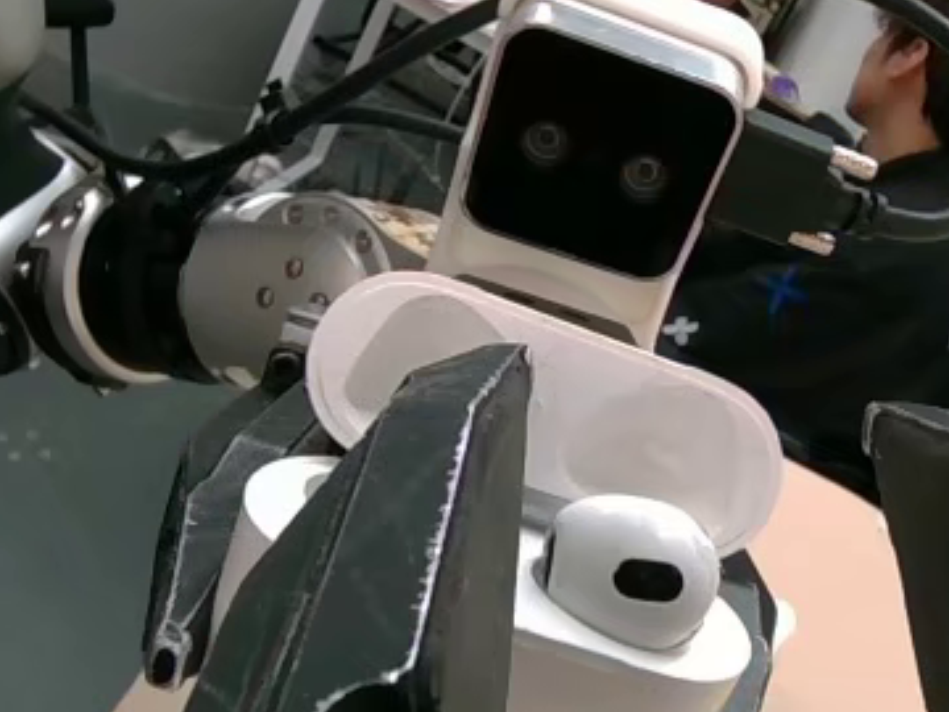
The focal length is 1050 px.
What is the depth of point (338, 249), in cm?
25.7
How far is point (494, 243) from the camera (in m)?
0.18
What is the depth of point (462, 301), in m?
0.12
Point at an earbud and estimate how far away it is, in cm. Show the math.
Position in the image: (631, 568)
Edges: (552, 526), (709, 605)
Size in pixels = sqrt((709 - 552)^2 + (605 - 526)^2) = 176 px
True size: about 1.8 cm
Depth = focal length * true size / size in pixels = 1050 * 1.8 / 176 = 10.7 cm
